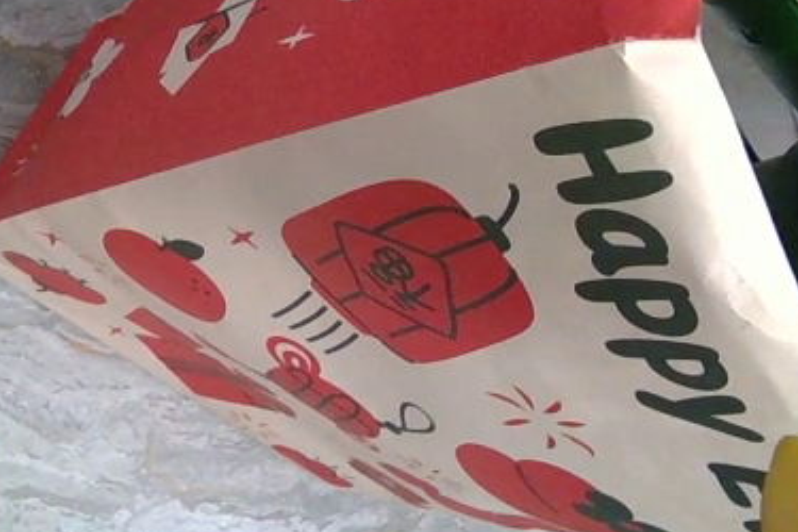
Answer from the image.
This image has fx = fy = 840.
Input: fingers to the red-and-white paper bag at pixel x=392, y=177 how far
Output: I estimate 5.4 centimetres.
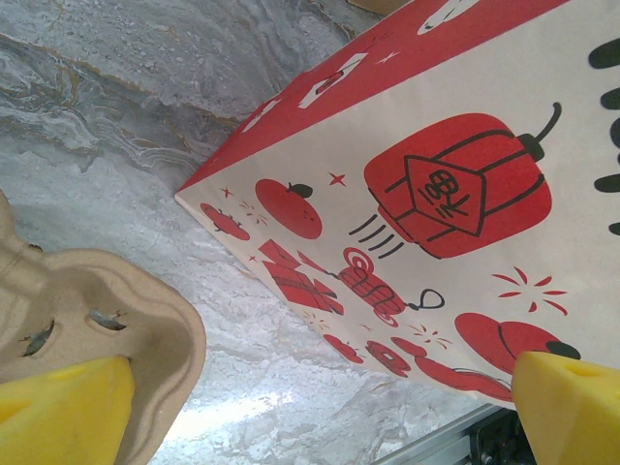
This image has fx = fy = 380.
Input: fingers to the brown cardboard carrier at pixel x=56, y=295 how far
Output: I estimate 17.3 centimetres.
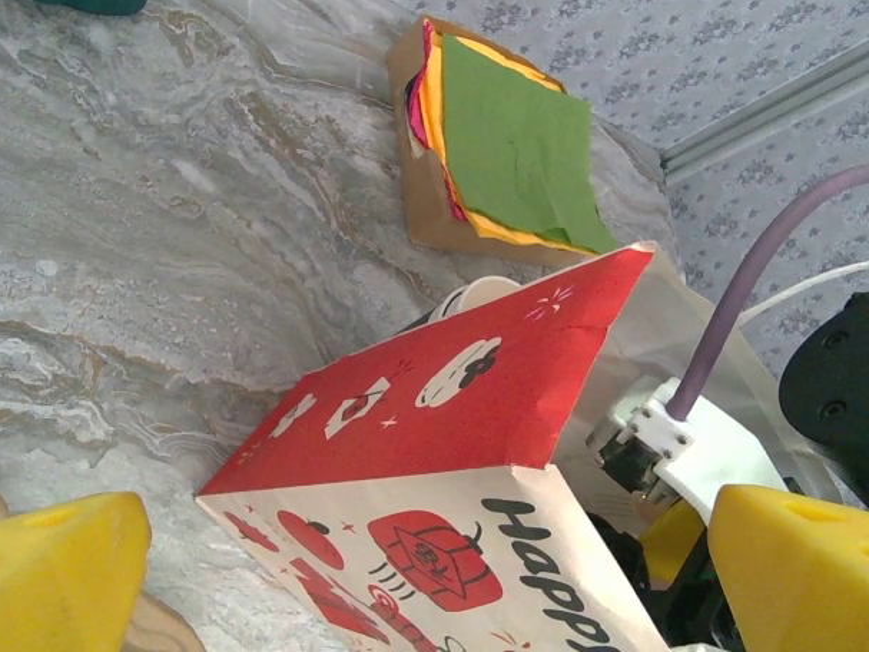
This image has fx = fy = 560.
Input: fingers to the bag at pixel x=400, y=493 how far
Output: I estimate 8.8 centimetres.
